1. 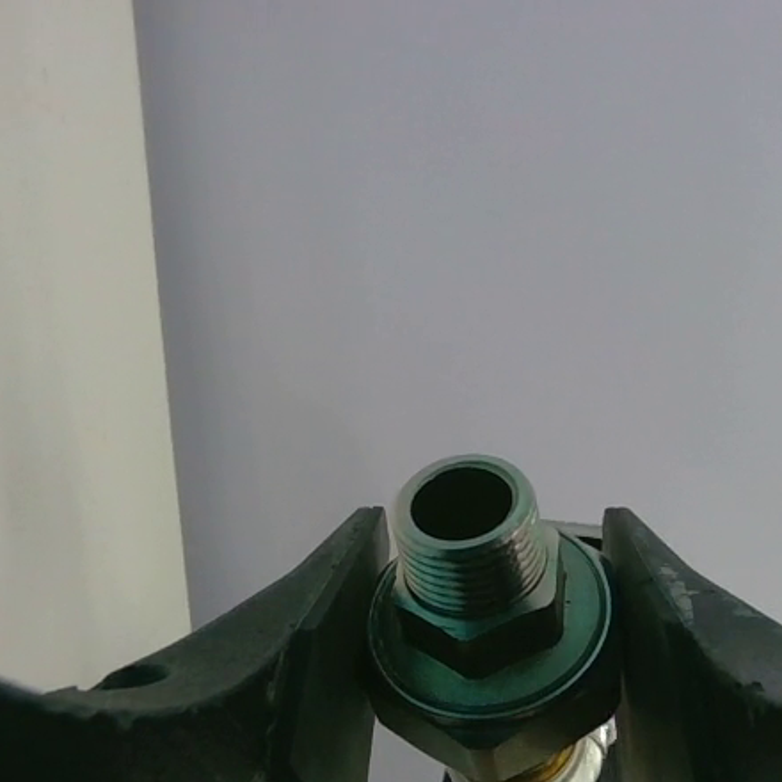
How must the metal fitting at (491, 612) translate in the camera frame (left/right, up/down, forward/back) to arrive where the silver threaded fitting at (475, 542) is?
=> left 2 millimetres, up 11 millimetres, back 6 millimetres
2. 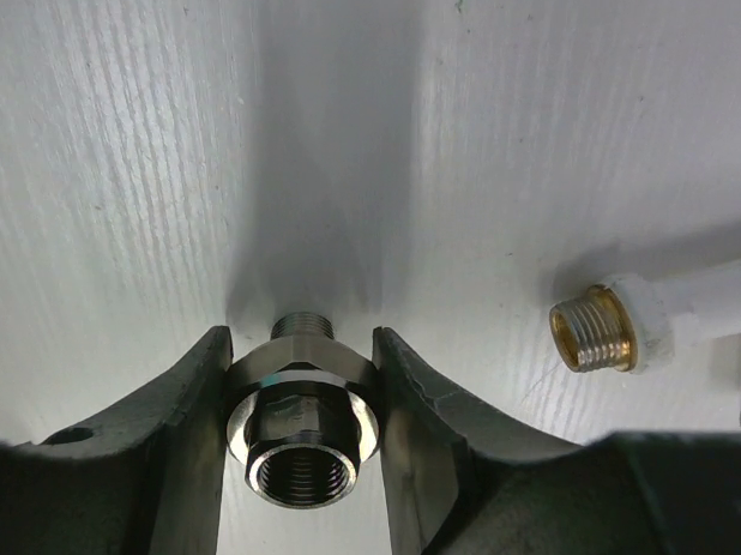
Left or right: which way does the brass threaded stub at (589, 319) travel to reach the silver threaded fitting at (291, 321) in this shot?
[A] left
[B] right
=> [A] left
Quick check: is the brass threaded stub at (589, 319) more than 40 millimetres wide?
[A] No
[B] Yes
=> [A] No
